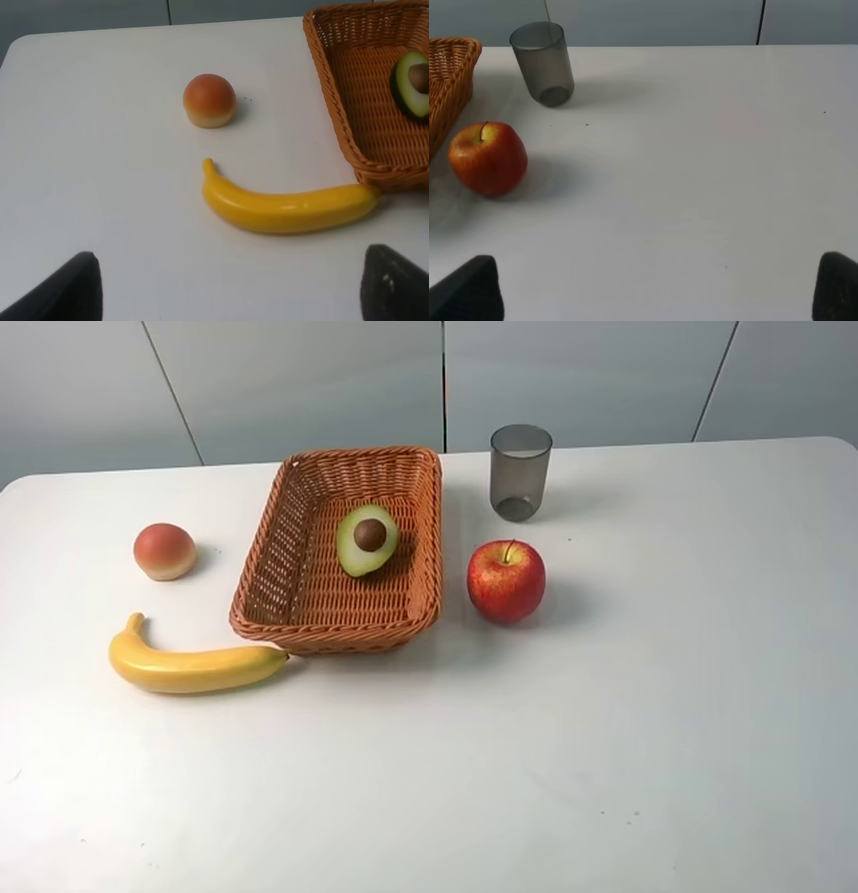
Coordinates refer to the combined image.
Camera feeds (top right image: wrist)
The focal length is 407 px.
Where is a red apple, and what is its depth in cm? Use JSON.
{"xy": [488, 158], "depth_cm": 42.5}
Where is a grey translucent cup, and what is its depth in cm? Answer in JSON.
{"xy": [542, 63], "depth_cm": 52.2}
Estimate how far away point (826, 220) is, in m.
0.433
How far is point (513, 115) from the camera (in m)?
0.560
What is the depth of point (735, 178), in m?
0.474
